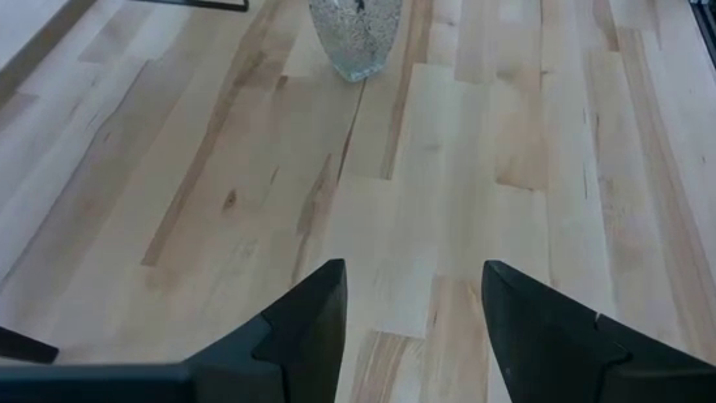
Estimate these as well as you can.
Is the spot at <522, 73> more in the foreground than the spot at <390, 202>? No.
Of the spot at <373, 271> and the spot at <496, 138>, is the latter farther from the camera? Yes.
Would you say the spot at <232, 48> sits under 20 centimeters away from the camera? No.
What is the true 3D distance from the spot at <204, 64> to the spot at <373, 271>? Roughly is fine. About 29 centimeters.
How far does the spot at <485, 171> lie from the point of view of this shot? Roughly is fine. About 37 centimeters.
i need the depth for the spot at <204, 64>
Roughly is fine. About 45 centimeters.
